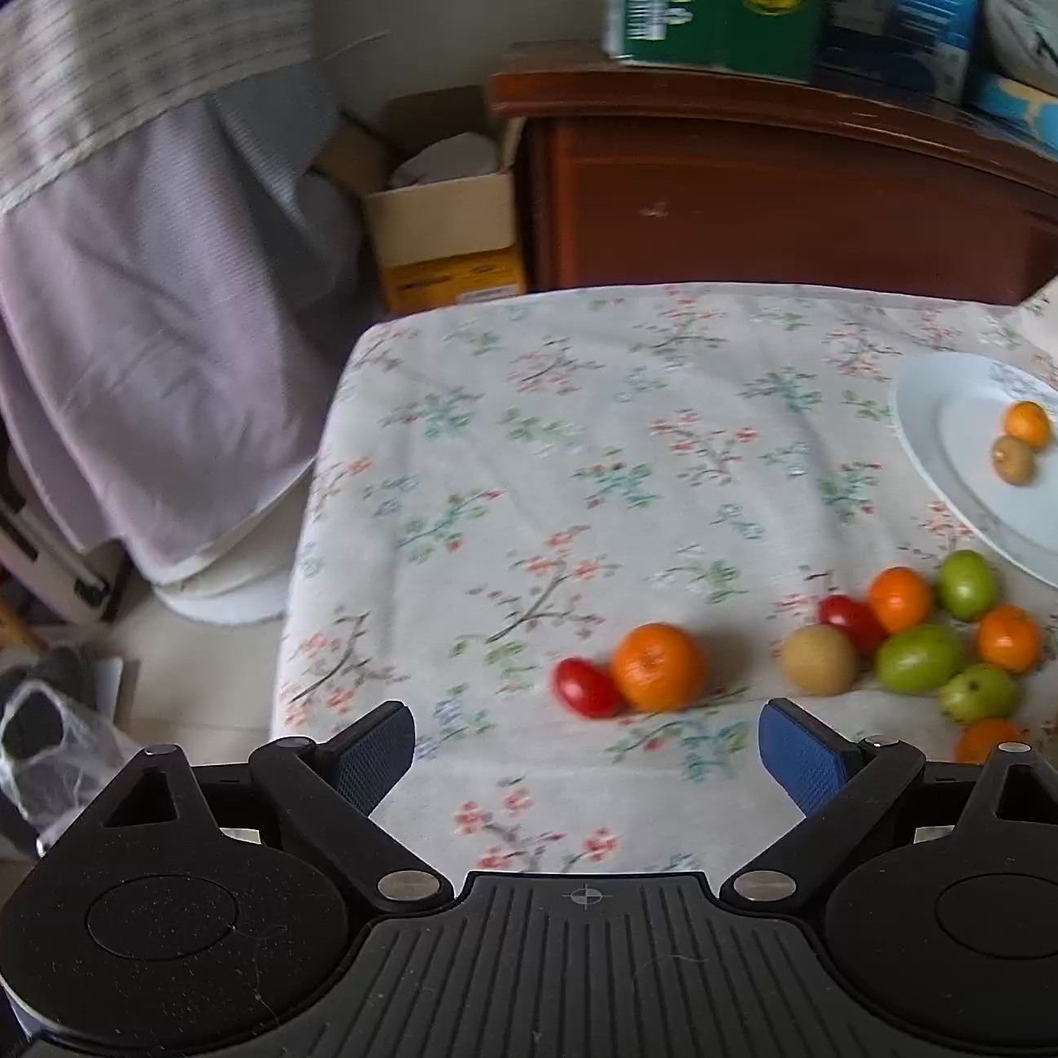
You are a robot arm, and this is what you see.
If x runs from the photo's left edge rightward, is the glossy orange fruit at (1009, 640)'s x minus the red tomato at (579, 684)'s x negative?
No
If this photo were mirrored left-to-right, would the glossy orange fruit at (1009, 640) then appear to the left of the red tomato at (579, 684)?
Yes
